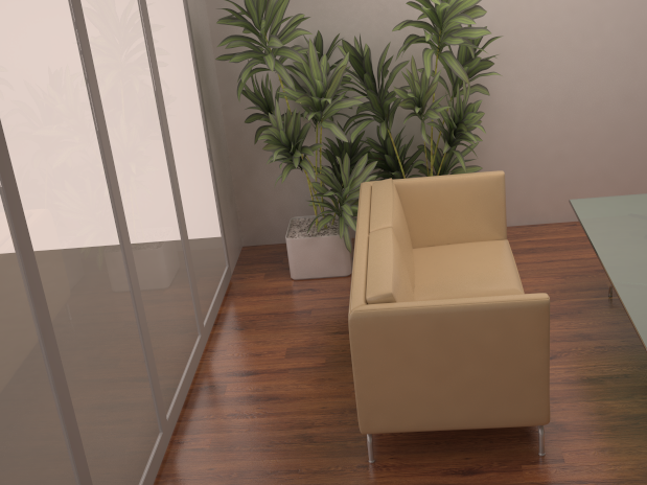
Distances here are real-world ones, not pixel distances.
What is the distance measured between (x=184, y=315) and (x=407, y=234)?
4.34ft

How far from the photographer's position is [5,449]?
2829mm

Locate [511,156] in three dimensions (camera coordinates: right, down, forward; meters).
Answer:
(1.34, -0.61, 6.64)

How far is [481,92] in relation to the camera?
6.22 meters

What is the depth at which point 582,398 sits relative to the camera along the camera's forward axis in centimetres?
463

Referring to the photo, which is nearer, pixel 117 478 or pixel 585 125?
pixel 117 478

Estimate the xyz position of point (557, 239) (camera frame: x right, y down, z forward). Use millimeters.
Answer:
(1635, -16, 6517)

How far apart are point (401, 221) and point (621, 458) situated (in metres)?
1.69

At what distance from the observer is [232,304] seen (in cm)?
609

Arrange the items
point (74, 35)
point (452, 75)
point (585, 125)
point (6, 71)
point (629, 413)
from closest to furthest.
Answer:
point (6, 71) → point (74, 35) → point (629, 413) → point (452, 75) → point (585, 125)

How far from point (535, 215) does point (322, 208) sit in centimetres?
162

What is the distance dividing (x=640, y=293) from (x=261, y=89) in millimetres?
2793

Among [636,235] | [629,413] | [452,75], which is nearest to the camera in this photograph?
[629,413]

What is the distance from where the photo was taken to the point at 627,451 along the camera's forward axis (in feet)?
13.8

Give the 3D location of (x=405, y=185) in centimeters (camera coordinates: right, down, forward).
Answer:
(49, -34, 557)

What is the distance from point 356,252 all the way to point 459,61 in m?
1.98

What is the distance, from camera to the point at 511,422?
13.7ft

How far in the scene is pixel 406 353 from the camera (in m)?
4.07

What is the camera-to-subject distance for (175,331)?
490cm

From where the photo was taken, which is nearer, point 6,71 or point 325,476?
point 6,71

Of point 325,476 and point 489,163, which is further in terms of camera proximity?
point 489,163

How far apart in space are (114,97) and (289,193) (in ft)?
9.08

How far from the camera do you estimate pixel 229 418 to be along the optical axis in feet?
15.7
